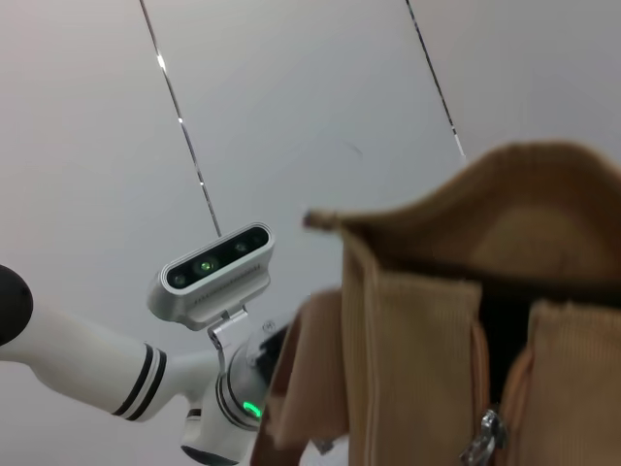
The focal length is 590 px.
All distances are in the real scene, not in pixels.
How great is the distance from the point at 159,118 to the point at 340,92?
0.264 m

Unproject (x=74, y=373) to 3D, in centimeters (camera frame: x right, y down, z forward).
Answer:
(-16.5, 9.5, 40.4)

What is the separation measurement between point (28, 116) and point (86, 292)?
23.4cm

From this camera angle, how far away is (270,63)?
2.783 feet

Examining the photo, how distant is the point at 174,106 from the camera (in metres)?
0.801

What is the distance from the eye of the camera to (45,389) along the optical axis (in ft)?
2.319

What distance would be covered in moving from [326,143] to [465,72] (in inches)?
9.62

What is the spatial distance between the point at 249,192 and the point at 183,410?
29.7 centimetres

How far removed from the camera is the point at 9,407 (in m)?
0.693

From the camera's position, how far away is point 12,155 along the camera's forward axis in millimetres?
736

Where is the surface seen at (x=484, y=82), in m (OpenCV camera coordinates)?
(0.252, -0.229, 0.889)

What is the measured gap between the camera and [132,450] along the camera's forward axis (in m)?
0.723

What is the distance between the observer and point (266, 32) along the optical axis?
0.852 metres

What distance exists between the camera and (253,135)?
82.7cm
